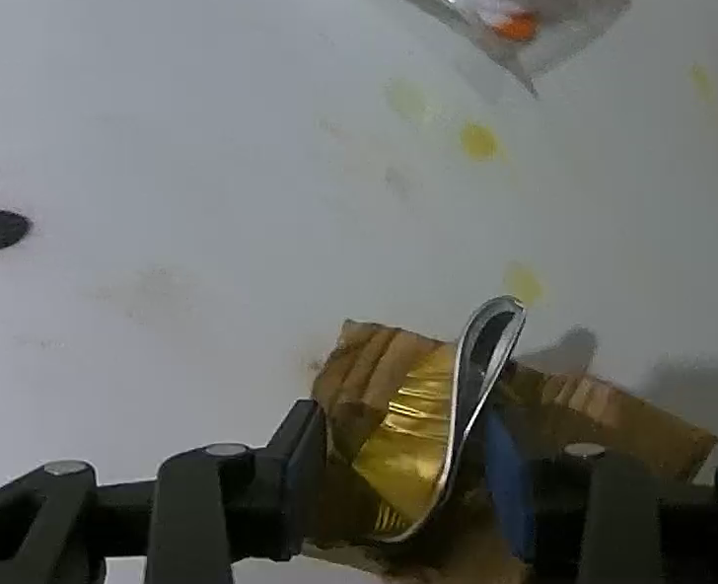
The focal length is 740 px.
**Question:** What's the depth of the white table @ column 112, row 41 in this frame? I need it in m. Use a full sentence.
**Answer:** From the lens, the white table @ column 112, row 41 is about 0.200 metres away.

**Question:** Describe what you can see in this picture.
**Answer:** Two dark gripper fingers are positioned around a crumpled gold and silver item lying on a torn piece of brown cardboard, on a white surface with yellow spots and part of a clear plastic bag at the top.

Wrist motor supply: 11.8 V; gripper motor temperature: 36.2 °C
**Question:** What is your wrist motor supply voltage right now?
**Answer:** My wrist motor supply is at 11.8 V.

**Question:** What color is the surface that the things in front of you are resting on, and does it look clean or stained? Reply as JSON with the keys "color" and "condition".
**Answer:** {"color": "white", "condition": "stained"}

**Question:** How far is the surface at column 714, row 46 from me, looking through this camera? I need it in m. Use a full sentence.
**Answer:** The camera's distance to the surface at column 714, row 46 comes out to 0.306 metres.

